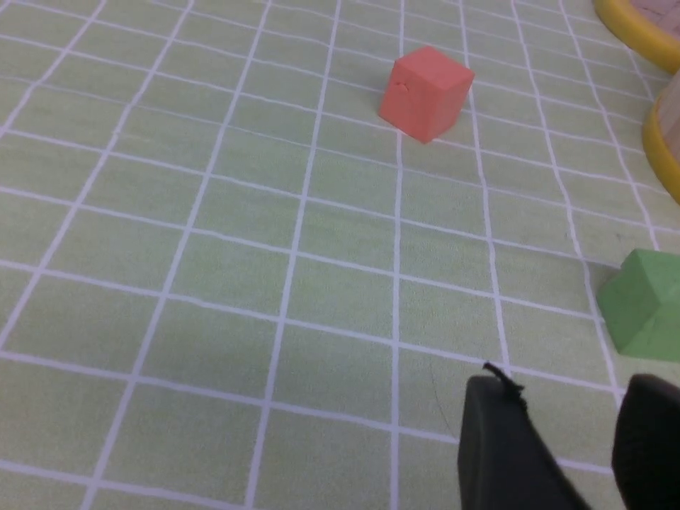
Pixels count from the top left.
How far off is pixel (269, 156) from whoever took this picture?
about 0.337m

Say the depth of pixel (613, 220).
about 0.373m

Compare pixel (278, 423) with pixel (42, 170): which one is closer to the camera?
pixel (278, 423)

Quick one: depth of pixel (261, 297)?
about 0.273m

